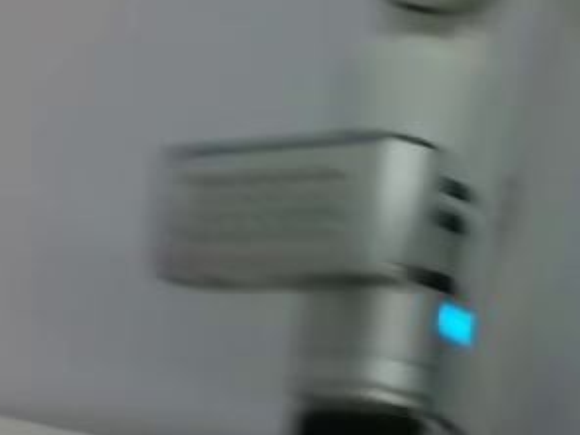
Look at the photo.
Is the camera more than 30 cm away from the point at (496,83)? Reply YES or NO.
YES.
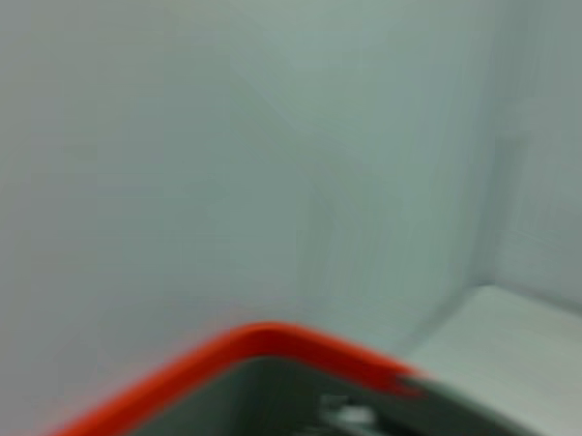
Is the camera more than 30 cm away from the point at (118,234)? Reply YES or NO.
YES.
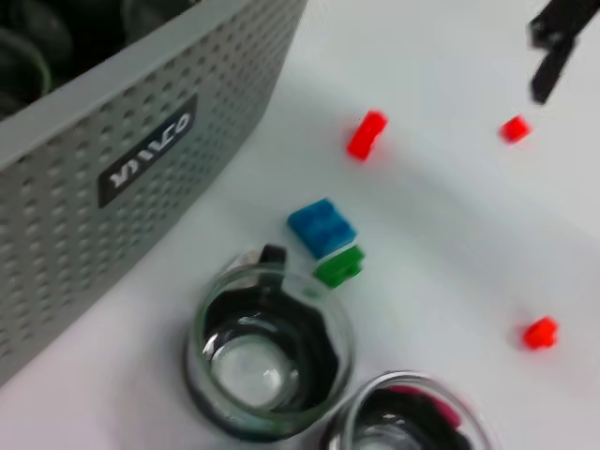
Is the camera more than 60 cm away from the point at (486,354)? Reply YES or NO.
NO.
